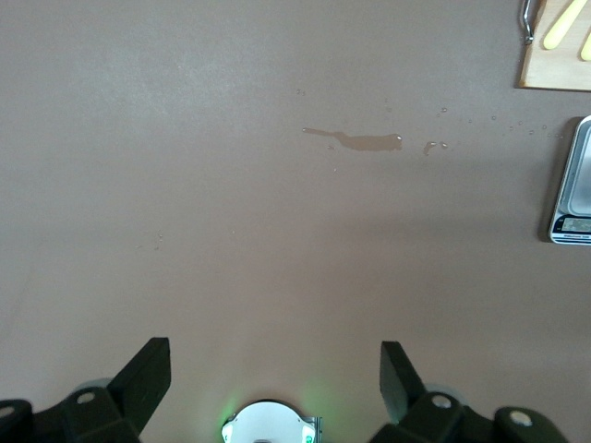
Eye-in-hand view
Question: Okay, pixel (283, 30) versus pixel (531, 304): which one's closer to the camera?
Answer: pixel (283, 30)

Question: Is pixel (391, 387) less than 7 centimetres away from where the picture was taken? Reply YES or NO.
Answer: NO

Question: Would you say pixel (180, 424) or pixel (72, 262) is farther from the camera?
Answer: pixel (180, 424)

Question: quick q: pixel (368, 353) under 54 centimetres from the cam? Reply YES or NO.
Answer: NO

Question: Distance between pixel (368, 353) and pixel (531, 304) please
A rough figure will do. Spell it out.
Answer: thirty-one centimetres

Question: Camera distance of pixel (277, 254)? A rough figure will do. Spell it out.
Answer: sixty-two centimetres

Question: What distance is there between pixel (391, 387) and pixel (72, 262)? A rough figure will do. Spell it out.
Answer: sixty-seven centimetres

